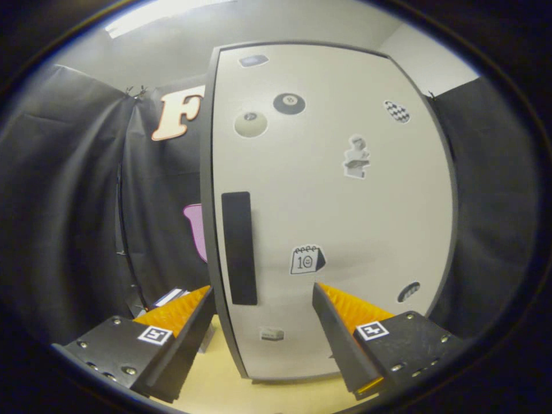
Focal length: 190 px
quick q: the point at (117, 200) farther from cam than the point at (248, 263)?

Yes

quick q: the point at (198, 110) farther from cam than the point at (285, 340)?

Yes

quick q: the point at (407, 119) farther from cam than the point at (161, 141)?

No

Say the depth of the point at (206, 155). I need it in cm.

About 22.2 cm

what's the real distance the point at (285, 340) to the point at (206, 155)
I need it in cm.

About 33.6 cm

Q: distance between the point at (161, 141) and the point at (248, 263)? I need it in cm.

About 74.7 cm

